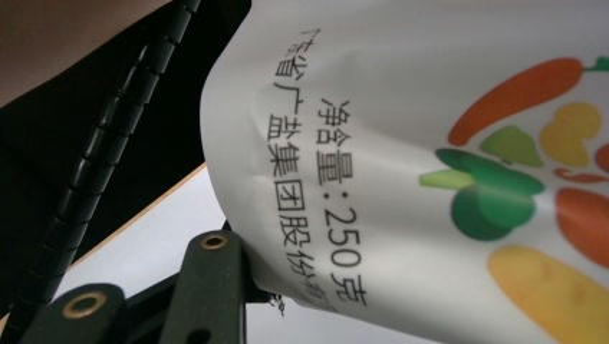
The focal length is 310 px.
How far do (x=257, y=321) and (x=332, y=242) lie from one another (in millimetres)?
184

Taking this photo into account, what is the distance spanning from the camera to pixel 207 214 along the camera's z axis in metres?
0.353

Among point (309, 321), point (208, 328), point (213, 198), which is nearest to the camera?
point (208, 328)

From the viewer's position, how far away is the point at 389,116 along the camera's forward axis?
66 mm

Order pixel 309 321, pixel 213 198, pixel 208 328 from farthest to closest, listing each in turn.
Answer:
pixel 213 198 → pixel 309 321 → pixel 208 328

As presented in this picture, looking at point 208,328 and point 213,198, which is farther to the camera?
point 213,198

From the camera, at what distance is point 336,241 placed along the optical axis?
6.8cm

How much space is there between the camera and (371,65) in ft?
0.225

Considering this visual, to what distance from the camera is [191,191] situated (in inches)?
16.05

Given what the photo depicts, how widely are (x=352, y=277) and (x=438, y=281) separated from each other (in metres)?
0.017

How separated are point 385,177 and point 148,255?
329mm

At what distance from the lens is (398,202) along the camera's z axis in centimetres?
6.1

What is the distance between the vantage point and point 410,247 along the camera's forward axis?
0.206ft

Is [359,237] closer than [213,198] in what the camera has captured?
Yes

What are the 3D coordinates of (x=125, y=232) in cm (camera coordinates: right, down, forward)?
(-21.5, 7.4, 37.5)

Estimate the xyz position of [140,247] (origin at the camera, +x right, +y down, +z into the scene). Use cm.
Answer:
(-18.0, 8.3, 34.2)

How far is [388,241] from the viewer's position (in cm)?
6.4

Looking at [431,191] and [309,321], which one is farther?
[309,321]

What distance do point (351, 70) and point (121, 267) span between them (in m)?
0.345

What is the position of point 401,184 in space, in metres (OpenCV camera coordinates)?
(0.019, 0.002, 0.061)

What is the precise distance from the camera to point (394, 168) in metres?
0.062

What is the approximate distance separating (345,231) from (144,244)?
33.9 centimetres
